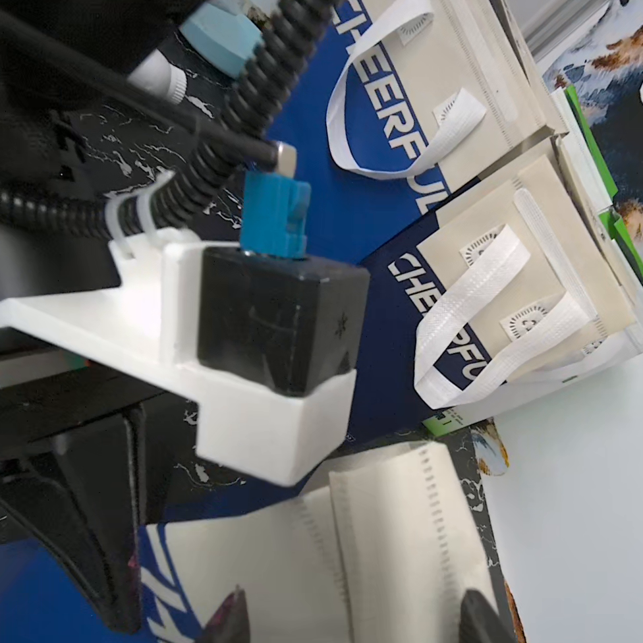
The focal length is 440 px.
The arm's lateral step to align the jaws with the white handle strap at pixel column 412, row 5 is 0.040 m to the right.
The left/right gap between the gripper fingers and the bag at pixel column 496, row 296 measures 0.091 m to the right.
